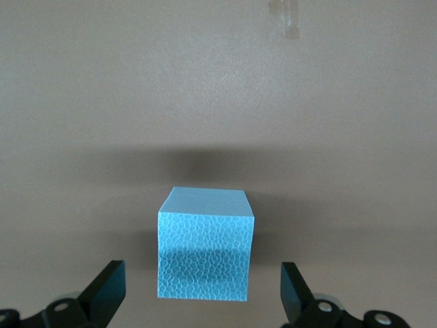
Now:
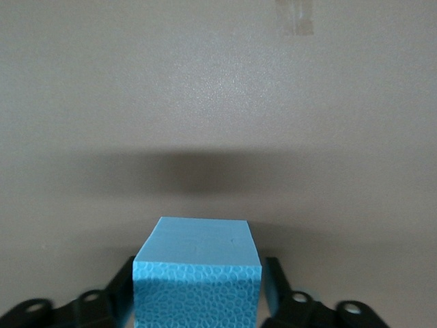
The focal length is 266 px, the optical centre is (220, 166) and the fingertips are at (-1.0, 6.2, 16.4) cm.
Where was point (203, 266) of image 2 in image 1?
[210, 216]
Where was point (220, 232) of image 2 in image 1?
[222, 198]
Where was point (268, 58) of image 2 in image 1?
[262, 57]
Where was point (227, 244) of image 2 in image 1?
[228, 204]
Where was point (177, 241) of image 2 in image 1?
[190, 200]
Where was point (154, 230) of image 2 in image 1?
[170, 194]
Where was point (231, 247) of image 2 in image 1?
[231, 206]
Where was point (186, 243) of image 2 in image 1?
[196, 203]
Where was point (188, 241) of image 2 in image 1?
[198, 202]
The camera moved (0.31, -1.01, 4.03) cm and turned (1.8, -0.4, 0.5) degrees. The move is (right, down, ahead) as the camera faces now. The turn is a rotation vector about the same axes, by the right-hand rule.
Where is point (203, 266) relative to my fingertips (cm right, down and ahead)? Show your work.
Match in image 1: (210, 216)
Lens distortion: small
Without the rotation = (210, 216) rotated by (-1.8, 0.4, -0.5) degrees = (212, 225)
Shift in y = 225 − 266 = -41 px
Pixels from centre = 225 − 166 = 59 px
Depth = (focal length × move down − pixels from centre × move ahead) ÷ shift = (266 × (-1.01) − 59 × 4.03) ÷ (-41) = (-268.66 − 237.77) ÷ (-41) = -506.43 ÷ (-41) = 12.4 cm
Right of the camera = (x − centre x) × depth ÷ focal length = (203 − 220) × 12.4 ÷ 266 = -0.8 cm
Down from the camera = (y − centre y) × depth ÷ focal length = (266 − 166) × 12.4 ÷ 266 = 4.7 cm
Offset = (right, down, depth) − fingertips = (-0.8, 4.7, 12.4) − (-1.0, 6.2, 16.4) = (0.2, -1.5, -4.0) cm
Between the fingers? no
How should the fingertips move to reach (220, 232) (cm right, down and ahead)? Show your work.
Match in image 1: (222, 198)
Lens distortion: small
Without the rotation = (222, 198) rotated by (-1.8, 0.4, -0.5) degrees = (224, 206)
Shift in y = 206 − 232 = -26 px
Pixels from centre = 206 − 166 = 40 px
Depth = (focal length × move down − pixels from centre × move ahead) ÷ shift = (266 × (-1.01) − 40 × 4.03) ÷ (-26) = (-268.66 − 161.2) ÷ (-26) = -429.86 ÷ (-26) = 16.5 cm
Right of the camera = (x − centre x) × depth ÷ focal length = (220 − 220) × 16.5 ÷ 266 = 0.0 cm
Down from the camera = (y − centre y) × depth ÷ focal length = (232 − 166) × 16.5 ÷ 266 = 4.1 cm
Offset = (right, down, depth) − fingertips = (0.0, 4.1, 16.5) − (-1.0, 6.2, 16.4) = (1.0, -2.1, 0.1) cm
Between the fingers? no
